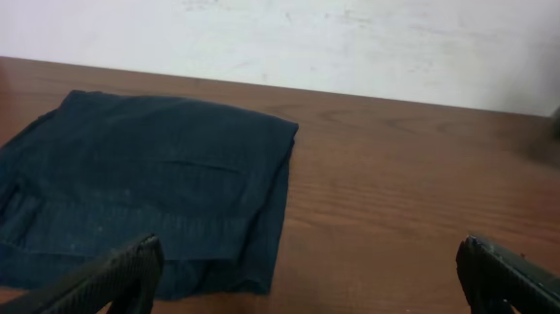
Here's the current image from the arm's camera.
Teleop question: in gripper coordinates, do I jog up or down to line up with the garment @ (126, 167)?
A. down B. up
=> A
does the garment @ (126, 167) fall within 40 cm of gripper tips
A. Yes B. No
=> A
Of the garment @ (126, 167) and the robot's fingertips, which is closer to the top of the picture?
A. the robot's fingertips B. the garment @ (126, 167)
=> B
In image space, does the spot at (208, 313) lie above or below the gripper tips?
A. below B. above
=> A
